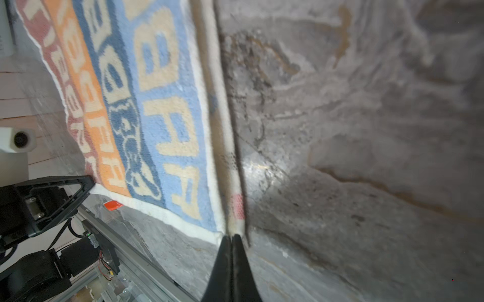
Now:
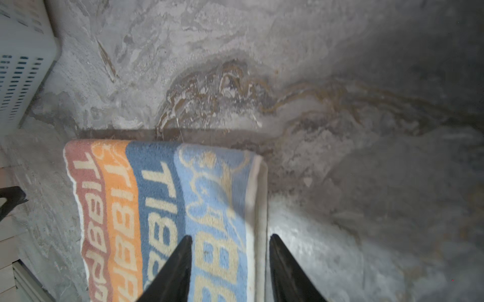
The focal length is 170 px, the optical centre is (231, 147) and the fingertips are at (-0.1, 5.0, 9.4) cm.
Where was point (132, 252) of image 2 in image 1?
[90, 84]
